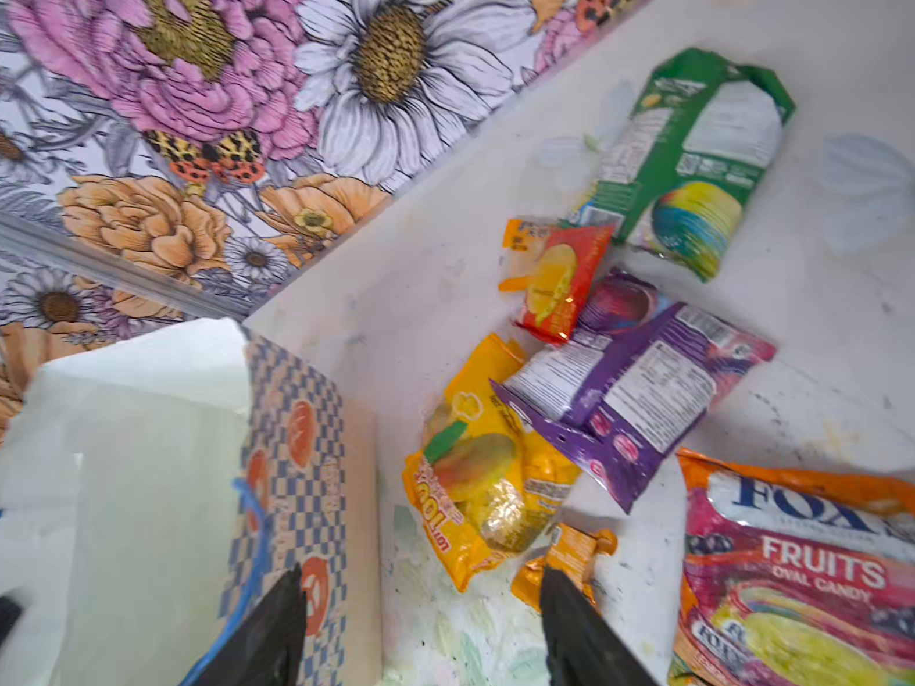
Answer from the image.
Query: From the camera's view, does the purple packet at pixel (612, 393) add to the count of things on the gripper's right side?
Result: Yes
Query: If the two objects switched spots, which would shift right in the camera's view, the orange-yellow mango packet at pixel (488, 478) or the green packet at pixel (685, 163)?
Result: The orange-yellow mango packet
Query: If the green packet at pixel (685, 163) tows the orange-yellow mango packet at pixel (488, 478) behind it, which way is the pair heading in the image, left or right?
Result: Right
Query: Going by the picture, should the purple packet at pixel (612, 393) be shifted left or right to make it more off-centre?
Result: Right
